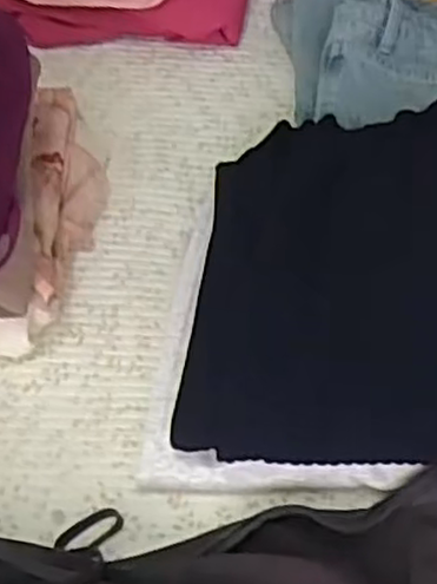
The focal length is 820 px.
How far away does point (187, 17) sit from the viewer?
83.0cm

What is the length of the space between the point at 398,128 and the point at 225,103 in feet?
0.67

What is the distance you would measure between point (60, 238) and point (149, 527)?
245 millimetres

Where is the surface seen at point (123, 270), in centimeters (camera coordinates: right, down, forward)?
(-8.2, -1.8, 71.5)

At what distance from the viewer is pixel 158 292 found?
2.317 ft

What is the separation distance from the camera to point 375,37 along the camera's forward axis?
0.75m

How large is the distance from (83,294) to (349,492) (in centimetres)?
27.6

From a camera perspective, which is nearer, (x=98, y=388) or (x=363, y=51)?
(x=98, y=388)

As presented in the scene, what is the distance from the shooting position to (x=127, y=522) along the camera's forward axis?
23.48 inches

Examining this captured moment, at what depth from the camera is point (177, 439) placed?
563 mm

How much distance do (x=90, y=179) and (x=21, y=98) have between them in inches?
4.45

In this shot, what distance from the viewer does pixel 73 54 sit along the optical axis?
33.98 inches

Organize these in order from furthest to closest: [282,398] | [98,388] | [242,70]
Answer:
[242,70]
[98,388]
[282,398]

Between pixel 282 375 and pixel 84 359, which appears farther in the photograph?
pixel 84 359

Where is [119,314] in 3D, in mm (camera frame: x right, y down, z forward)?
(-82, 19, 691)

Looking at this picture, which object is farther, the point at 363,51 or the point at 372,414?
the point at 363,51

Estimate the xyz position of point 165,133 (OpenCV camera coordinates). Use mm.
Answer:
(-51, -153, 800)

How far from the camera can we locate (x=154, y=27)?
0.84 metres

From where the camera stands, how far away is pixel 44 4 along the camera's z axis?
824 mm

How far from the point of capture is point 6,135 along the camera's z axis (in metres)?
0.58

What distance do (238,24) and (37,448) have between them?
1.594 feet

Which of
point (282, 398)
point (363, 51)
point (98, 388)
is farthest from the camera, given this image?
point (363, 51)

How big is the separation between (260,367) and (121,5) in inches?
16.85
